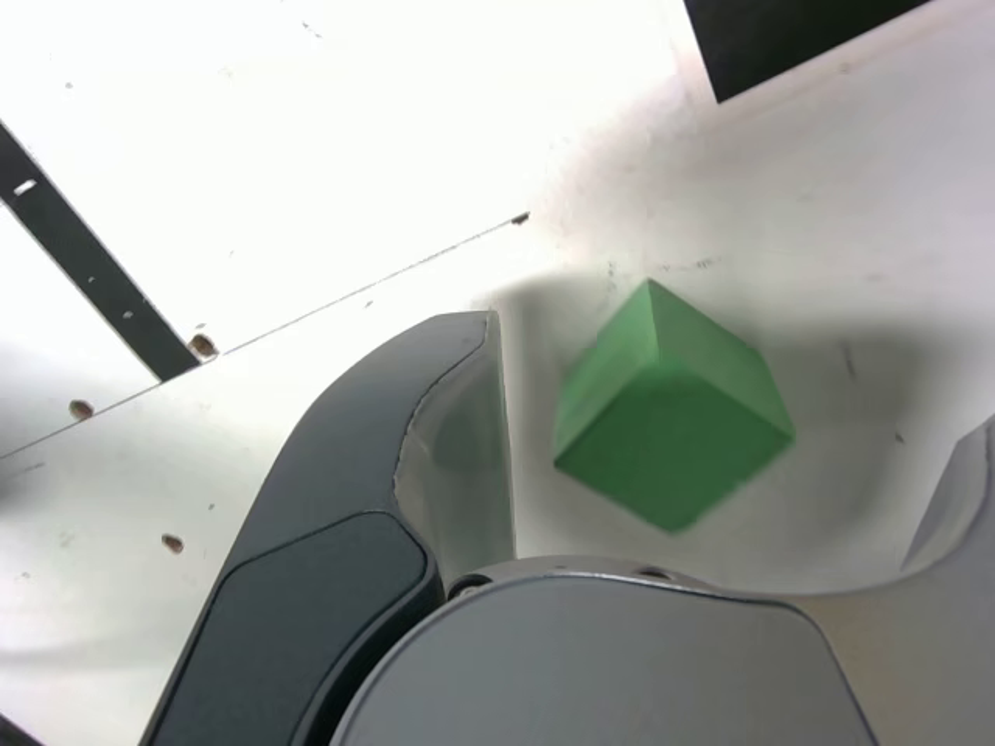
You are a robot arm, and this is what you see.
[INFO] the green cube width, estimated: 55 mm
[INFO] range to the green cube: 135 mm
